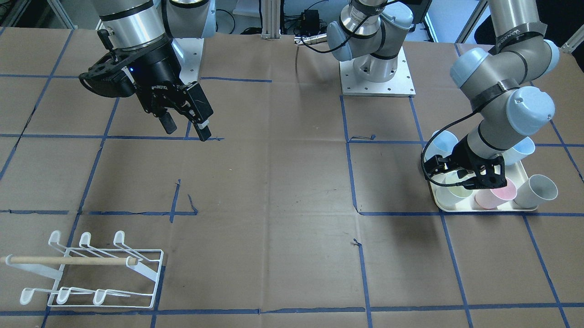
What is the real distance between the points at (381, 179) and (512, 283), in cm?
40.7
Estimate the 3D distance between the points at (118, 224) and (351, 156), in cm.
66.6
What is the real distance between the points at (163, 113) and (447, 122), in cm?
87.0
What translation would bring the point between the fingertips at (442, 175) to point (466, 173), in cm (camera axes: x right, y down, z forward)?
4.8, -0.7, -2.5
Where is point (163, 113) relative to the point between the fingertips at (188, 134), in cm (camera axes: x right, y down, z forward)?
-4.6, -3.8, -0.2
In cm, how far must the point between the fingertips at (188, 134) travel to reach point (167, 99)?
9.1
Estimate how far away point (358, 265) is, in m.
0.797
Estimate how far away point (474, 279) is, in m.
0.796
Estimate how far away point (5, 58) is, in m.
1.090
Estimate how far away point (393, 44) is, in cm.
97.6
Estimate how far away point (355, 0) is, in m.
0.814
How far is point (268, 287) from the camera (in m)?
0.761
